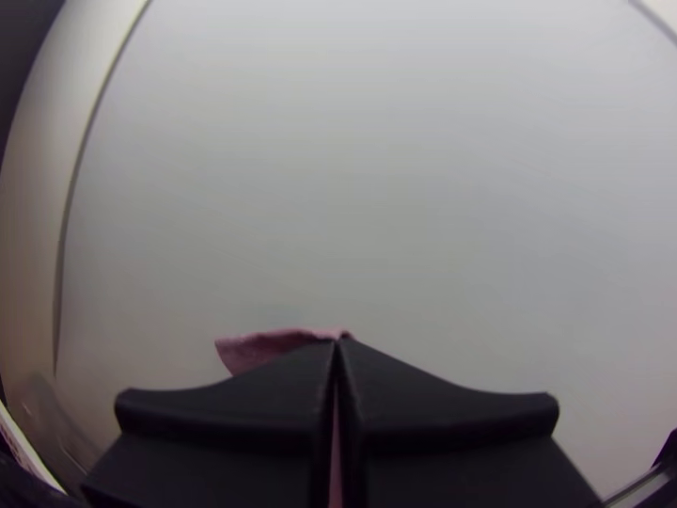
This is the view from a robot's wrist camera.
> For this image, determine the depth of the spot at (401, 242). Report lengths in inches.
approx. 14.7 inches
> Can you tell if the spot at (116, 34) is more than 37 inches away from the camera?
nope
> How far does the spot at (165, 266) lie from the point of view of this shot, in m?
approx. 0.441 metres
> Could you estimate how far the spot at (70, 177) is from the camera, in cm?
approx. 49.0 centimetres
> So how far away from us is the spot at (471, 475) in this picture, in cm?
approx. 3.4 centimetres
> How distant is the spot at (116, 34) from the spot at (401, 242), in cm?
approx. 72.1 centimetres
